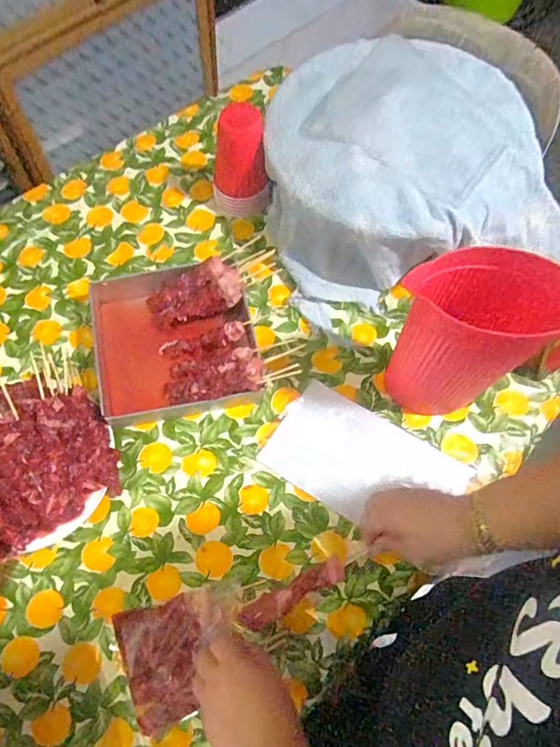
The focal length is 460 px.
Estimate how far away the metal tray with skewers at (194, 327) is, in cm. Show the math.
Edge pixels: (98, 387), (299, 344)
Real size: about 31.5 cm
Size in the image = sqrt((299 - 98)^2 + (387 - 344)^2) = 206 px
Depth = focal length * real size / size in the image = 460 * 31.5 / 206 = 70.3 cm
